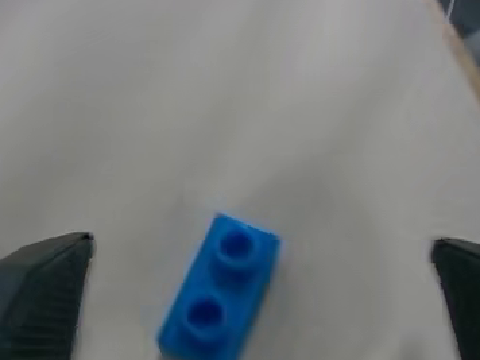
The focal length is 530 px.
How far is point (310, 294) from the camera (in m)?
0.121
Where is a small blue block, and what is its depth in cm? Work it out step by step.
Position in the image: (220, 294)
Endpoints: (185, 279), (258, 311)
Size in pixels = √((258 − 185)² + (311 − 279)²) = 80 px
True size ≈ 1.7 cm
Distance from the camera = focal length × true size ÷ size in pixels = 530 × 1.7 ÷ 80 = 11.3 cm
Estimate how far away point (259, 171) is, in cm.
13.5
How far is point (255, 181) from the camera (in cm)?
13.4
